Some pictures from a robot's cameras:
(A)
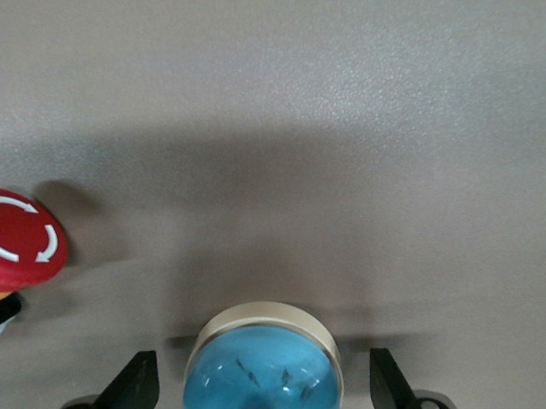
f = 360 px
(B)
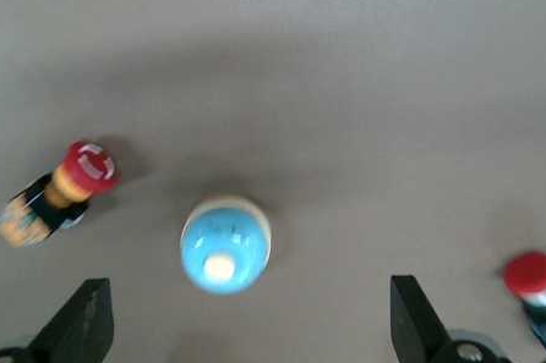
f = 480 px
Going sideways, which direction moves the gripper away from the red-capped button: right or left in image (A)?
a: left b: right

b

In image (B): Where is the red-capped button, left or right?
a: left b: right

a

